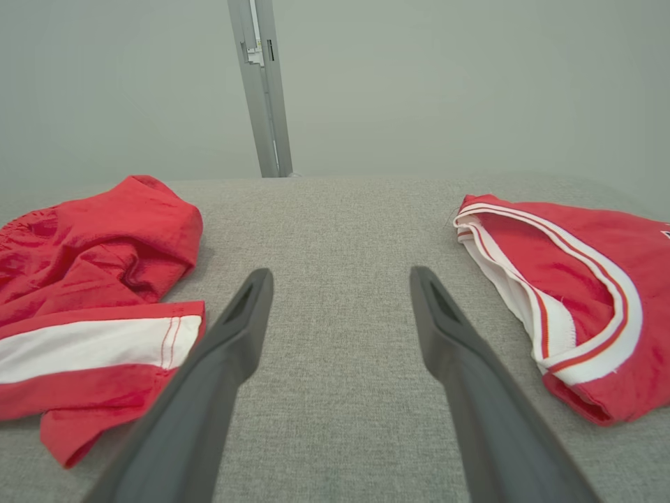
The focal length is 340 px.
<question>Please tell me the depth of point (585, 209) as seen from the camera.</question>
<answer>~27.0 centimetres</answer>
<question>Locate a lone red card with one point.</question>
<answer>no lone red card in this image</answer>
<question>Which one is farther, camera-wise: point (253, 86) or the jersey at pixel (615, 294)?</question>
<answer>point (253, 86)</answer>
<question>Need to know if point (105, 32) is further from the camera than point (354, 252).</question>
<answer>yes</answer>
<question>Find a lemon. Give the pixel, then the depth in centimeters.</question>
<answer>no lemon in view</answer>
